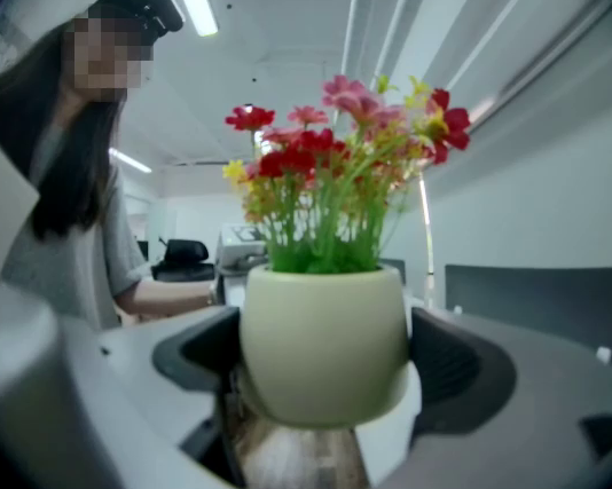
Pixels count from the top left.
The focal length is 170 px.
As seen in the photo, which lies farther from the camera: point (292, 93) or the pot? Format: JSON
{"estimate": "point (292, 93)"}
